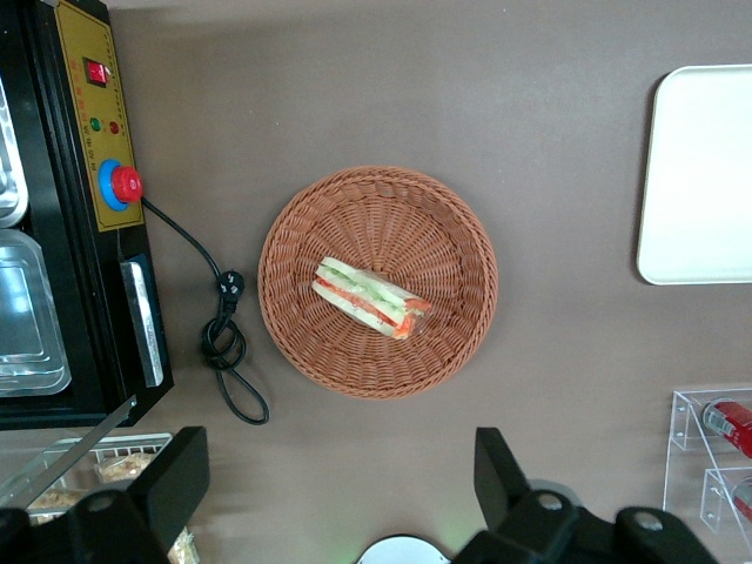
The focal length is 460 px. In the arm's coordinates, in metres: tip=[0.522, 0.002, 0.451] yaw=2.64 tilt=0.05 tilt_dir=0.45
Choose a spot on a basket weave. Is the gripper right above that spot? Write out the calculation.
Basket weave: pixel (393, 222)
Going straight down, the gripper lands at: (377, 259)
Offset right in the picture ~ 0.020 m
Offset up in the picture ~ 0.046 m
Picture right, in the arm's axes = (cos(yaw), sin(yaw)) = (cos(2.64), sin(2.64)) = (-0.877, 0.481)
Picture up, in the arm's axes = (-sin(yaw), cos(yaw)) = (-0.481, -0.877)
Move = offset right * picture right + offset up * picture up = 0.020 * (-0.877, 0.481) + 0.046 * (-0.481, -0.877) = (-0.040, -0.031) m
Goal = tip + move = (0.522, 0.002) + (-0.040, -0.031) = (0.482, -0.029) m
Length of the move = sqrt((-0.040)**2 + (-0.031)**2) = 0.051 m
Lined up (within 0.02 m)? 0.051 >= 0.02, so no
